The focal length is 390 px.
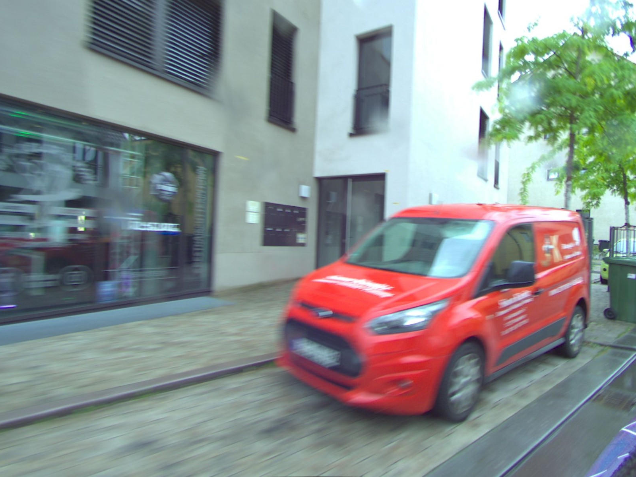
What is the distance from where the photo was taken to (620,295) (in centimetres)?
685

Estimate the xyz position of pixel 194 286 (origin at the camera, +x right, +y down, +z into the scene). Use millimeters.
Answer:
(-2292, 848, 7348)

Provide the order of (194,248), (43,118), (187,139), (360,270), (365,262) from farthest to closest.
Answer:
(194,248) → (187,139) → (43,118) → (365,262) → (360,270)

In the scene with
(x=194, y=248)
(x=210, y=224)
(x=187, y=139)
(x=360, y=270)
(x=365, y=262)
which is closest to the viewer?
(x=360, y=270)

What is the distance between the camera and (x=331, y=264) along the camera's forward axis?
4.20 meters

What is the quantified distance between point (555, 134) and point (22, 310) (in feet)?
30.3

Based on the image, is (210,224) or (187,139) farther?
(210,224)

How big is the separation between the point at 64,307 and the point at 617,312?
8.87 metres

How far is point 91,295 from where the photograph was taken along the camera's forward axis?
5.78m

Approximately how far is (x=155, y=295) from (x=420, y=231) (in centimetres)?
438

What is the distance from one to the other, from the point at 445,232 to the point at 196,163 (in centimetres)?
557

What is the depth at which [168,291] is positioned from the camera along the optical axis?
751 centimetres

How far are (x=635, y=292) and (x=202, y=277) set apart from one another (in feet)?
25.2

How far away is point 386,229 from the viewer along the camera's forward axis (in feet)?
15.0

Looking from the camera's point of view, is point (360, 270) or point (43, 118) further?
point (43, 118)

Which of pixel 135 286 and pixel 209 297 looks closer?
pixel 135 286

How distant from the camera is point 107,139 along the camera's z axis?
19.4 feet

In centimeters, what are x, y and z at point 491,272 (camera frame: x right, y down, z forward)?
(151, 29, 343)

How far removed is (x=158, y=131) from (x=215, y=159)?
1304mm

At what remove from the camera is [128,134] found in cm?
628

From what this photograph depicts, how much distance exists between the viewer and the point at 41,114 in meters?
5.24

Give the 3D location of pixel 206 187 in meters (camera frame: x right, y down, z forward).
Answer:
(-2.13, -0.95, 7.59)

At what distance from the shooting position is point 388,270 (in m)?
3.63
